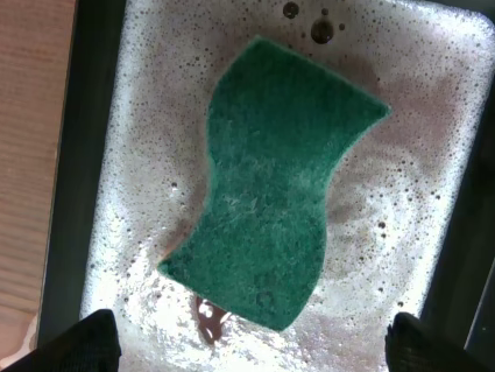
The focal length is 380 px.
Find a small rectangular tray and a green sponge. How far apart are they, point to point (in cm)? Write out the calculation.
Small rectangular tray: pixel (99, 163), depth ~ 18.3 cm
Green sponge: pixel (274, 210), depth ~ 16.5 cm
Difference across the image ~ 8.7 cm
Depth difference = 18.3 - 16.5 = 1.8 cm
Total distance = sqrt(difference across the image**2 + depth difference**2) = sqrt(8.7**2 + 1.8**2) = 8.9 cm
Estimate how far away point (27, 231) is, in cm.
19.7
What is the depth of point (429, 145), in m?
0.18
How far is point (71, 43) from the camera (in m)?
0.17
